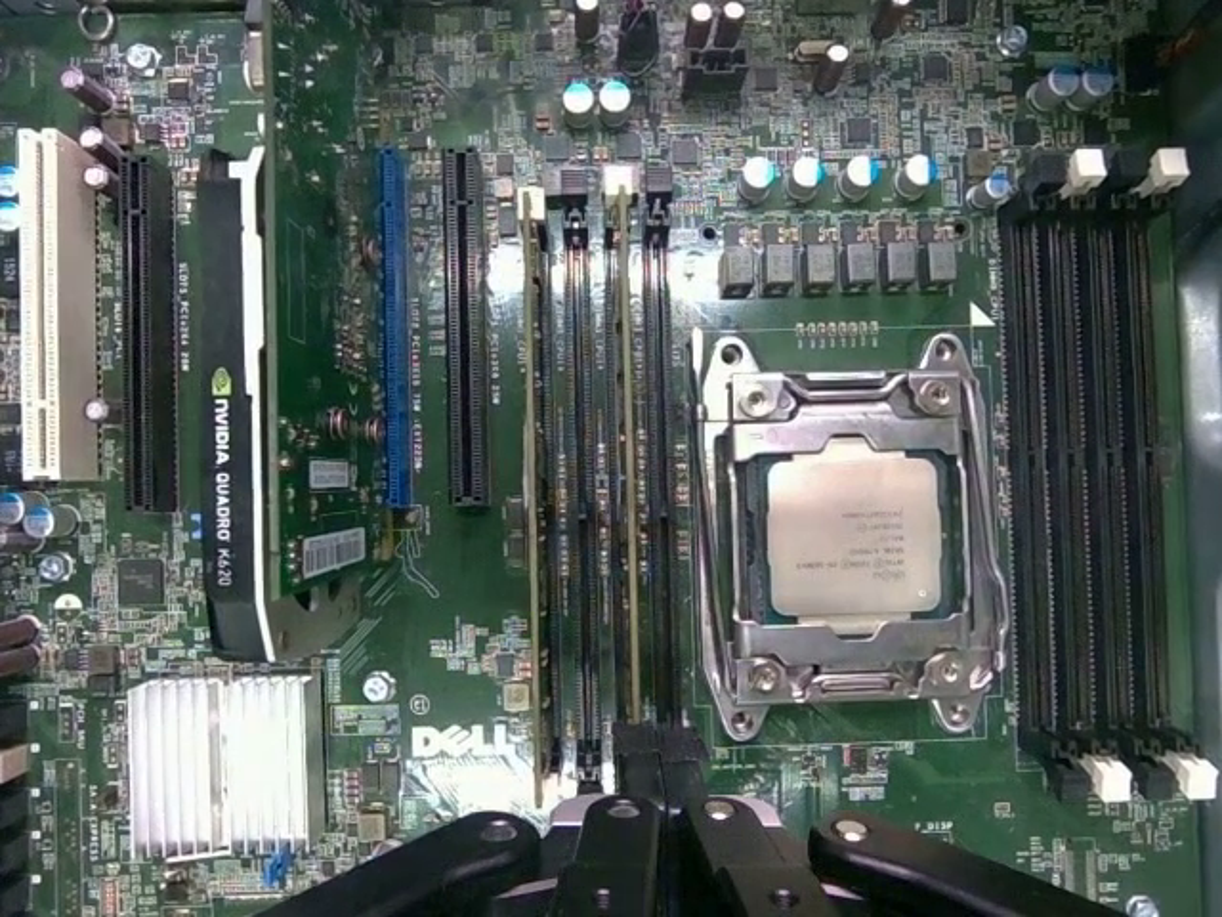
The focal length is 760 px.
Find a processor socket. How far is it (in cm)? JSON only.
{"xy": [854, 533], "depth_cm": 18.8}
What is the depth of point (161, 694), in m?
0.18
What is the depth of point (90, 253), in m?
0.19
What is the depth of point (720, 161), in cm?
19.8
